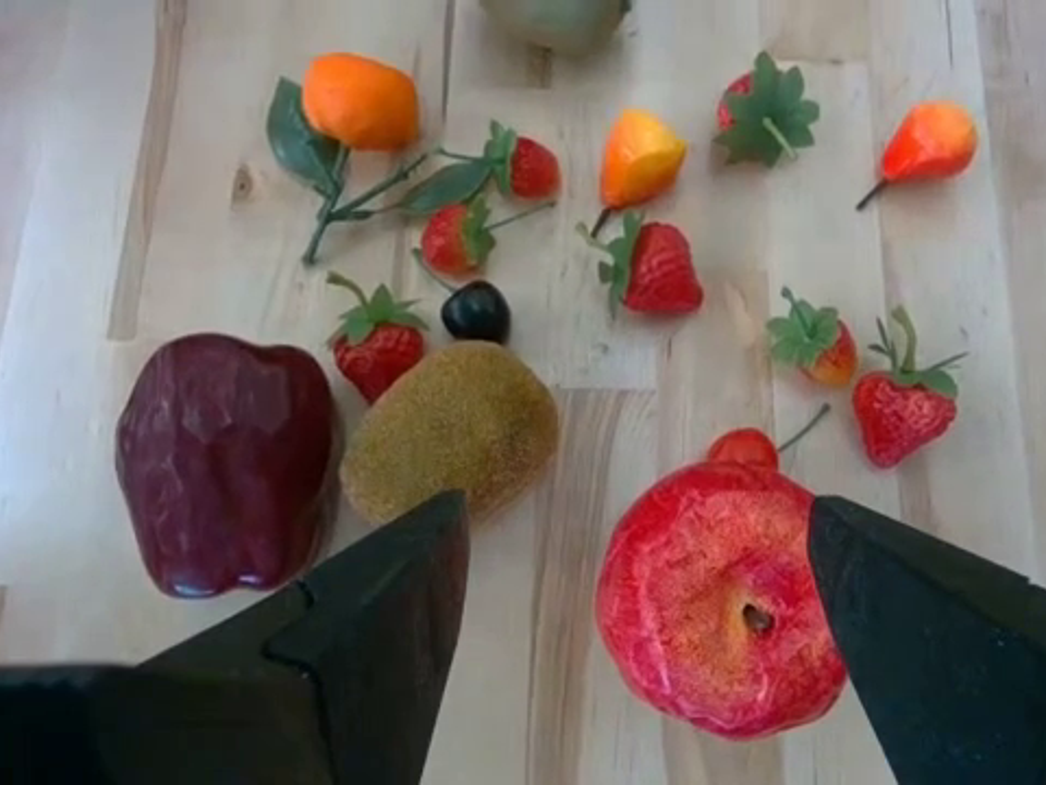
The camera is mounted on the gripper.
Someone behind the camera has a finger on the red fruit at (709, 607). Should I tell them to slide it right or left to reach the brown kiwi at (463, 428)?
left
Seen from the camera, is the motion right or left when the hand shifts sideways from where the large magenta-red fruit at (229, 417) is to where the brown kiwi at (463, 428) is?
right
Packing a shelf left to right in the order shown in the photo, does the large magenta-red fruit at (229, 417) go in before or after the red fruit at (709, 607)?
before
